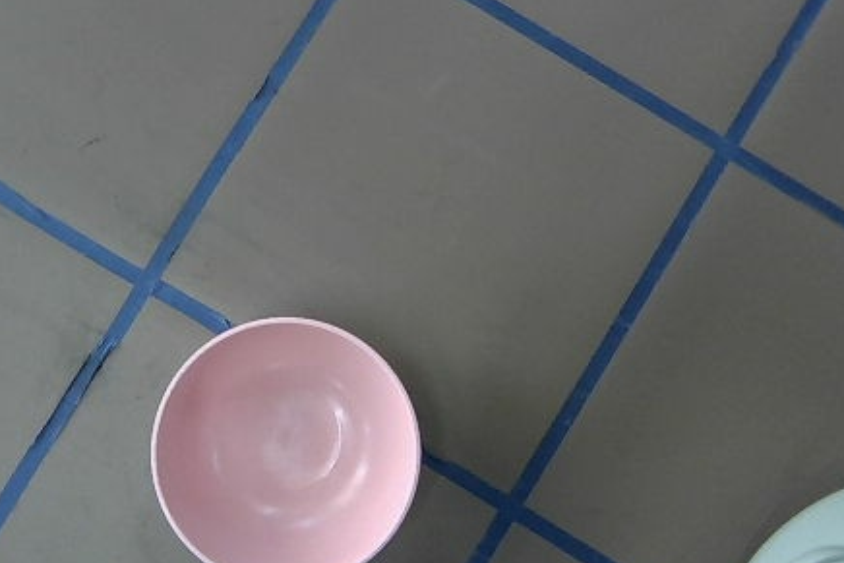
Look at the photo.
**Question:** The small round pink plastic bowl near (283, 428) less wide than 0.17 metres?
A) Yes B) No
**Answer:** A) Yes

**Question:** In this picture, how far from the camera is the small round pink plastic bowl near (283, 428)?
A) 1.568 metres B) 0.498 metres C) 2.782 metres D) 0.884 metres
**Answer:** B) 0.498 metres

